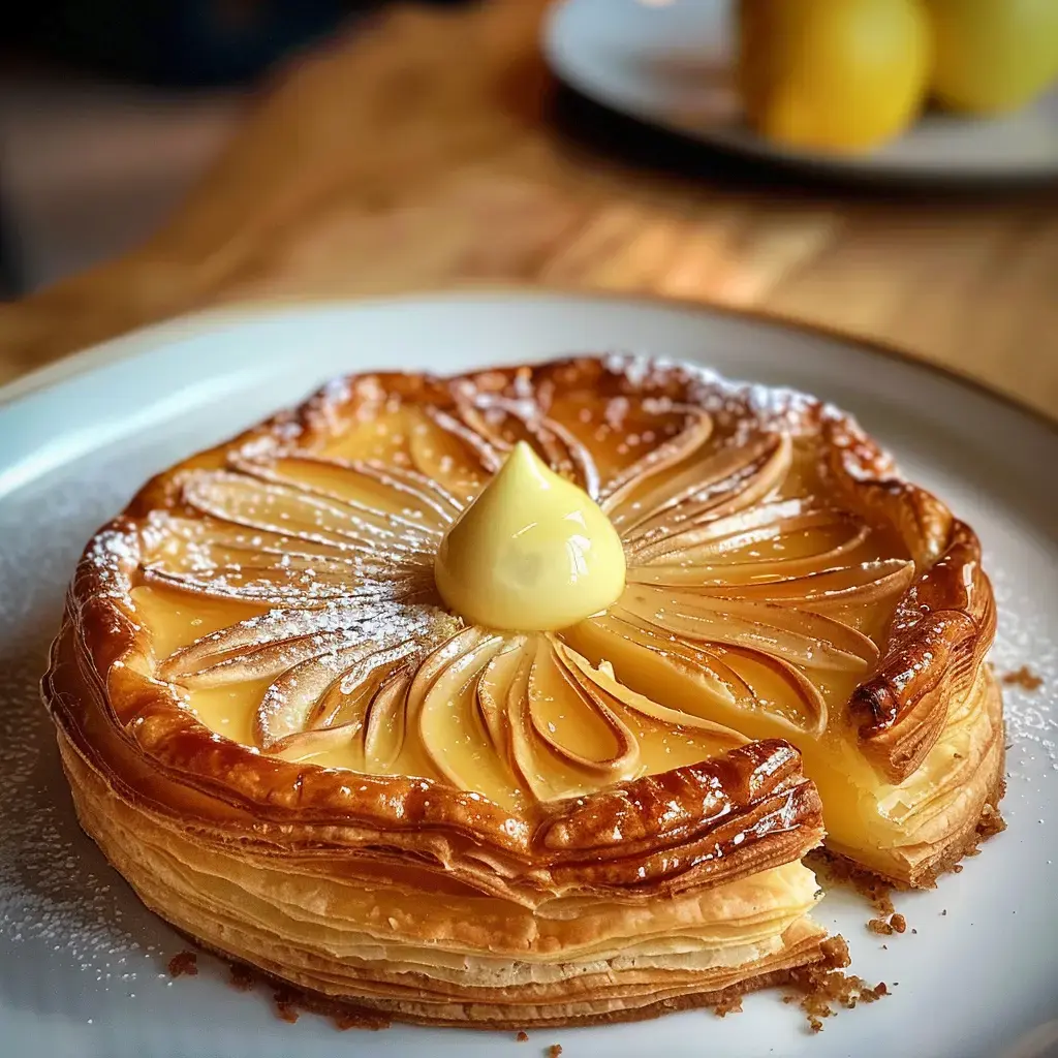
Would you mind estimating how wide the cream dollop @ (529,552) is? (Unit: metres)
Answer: about 0.035 m
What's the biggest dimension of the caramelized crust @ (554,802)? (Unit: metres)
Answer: about 0.167 m
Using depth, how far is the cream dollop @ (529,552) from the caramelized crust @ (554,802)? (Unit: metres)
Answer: about 0.055 m
